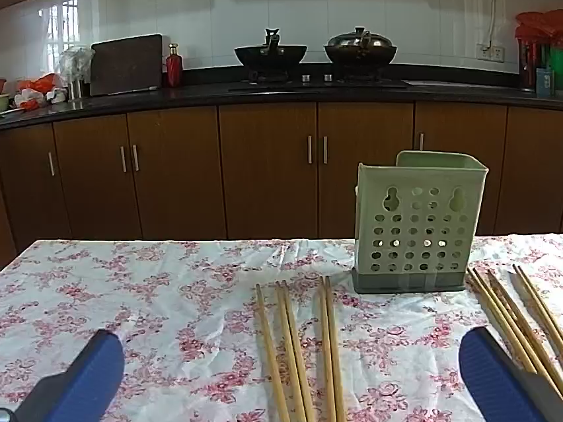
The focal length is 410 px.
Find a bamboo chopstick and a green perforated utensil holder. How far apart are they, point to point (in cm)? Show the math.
Bamboo chopstick: pixel (260, 308), depth ≈ 41.0 cm
Green perforated utensil holder: pixel (418, 209), depth ≈ 39.8 cm
Gap across the image ≈ 18.9 cm
Depth gap = 41.0 − 39.8 = 1.2 cm
Distance = √(gap across the image² + depth gap²) = √(18.9² + 1.2²) = 18.9 cm
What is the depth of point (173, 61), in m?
1.891
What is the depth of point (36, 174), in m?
1.600
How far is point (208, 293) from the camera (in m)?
0.443
